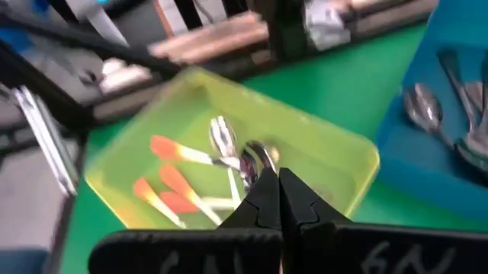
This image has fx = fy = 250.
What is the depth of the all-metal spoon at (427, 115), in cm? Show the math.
Real size: about 6.6 cm
Edge pixels: (411, 88), (443, 142)
Size in the image = sqrt((443 - 411)^2 + (142 - 88)^2) = 63 px
Depth = focal length * real size / size in the image = 250 * 6.6 / 63 = 26.2 cm
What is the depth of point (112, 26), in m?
0.549
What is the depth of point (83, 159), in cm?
38.0
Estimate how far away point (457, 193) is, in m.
0.203
